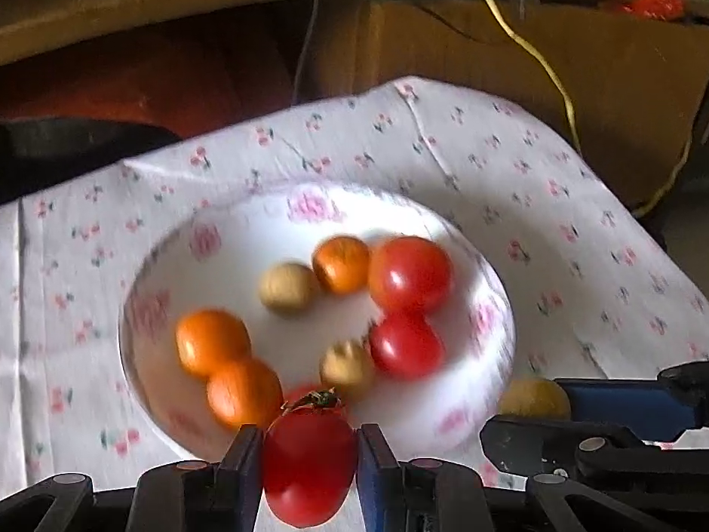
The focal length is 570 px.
For a two-finger grasp, how wide is the orange at (210, 339)?
(A) 12.6 cm (B) 3.2 cm (C) 6.3 cm (D) 1.6 cm
Answer:
(B)
What distance is the white floral plate from the camera at?
(A) 63.6 cm (B) 29.7 cm
Answer:
(B)
Tell me if the red tomato at (411, 272) is wider than 1.6 cm.
(A) No (B) Yes
Answer:
(B)
